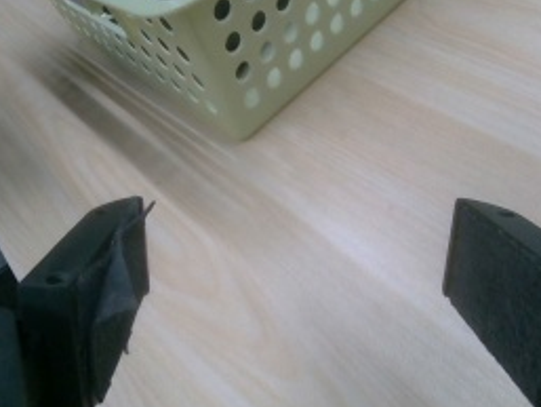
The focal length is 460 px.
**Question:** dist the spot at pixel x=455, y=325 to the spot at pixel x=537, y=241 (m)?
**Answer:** 0.089

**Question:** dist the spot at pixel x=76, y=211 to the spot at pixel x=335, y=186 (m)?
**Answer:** 0.132

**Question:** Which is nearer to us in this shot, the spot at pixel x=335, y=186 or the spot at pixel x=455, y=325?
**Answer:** spot at pixel x=455, y=325

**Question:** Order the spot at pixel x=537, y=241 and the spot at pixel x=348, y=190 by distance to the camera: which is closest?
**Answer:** spot at pixel x=537, y=241

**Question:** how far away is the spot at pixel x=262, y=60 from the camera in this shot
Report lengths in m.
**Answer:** 0.203

